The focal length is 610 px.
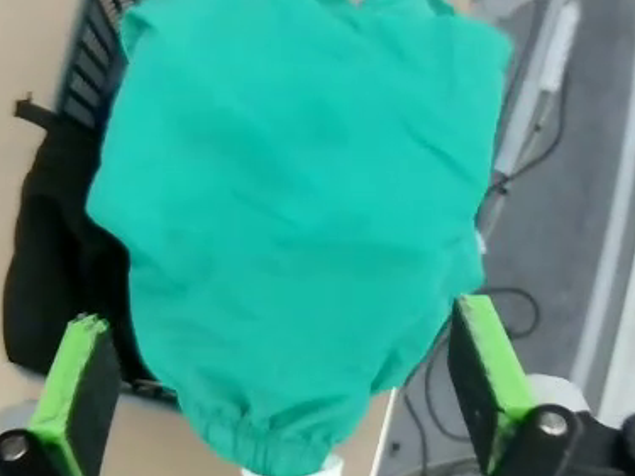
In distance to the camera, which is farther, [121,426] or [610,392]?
[610,392]

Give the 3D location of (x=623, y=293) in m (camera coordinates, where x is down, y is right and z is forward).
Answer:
(0.170, 0.867, 1.605)

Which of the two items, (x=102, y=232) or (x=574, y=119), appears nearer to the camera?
(x=102, y=232)

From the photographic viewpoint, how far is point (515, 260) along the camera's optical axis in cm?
158.8

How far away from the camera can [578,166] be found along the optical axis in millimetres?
1618

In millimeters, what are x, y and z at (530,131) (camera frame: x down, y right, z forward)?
(-279, 574, 1577)

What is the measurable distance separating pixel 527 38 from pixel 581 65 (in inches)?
7.59

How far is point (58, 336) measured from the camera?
0.369 meters

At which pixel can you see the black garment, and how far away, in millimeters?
[53, 258], 362 millimeters

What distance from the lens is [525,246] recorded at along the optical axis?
1.594m

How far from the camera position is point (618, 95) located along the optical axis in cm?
164.1

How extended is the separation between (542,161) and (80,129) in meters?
1.432

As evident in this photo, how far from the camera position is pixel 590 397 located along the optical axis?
5.302ft

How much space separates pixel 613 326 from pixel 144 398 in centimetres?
153.3

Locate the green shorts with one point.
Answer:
(298, 192)

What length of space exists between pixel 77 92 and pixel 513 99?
4.482 ft

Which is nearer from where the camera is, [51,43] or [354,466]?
[51,43]

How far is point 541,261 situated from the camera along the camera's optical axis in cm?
160.5

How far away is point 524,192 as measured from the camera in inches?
62.44
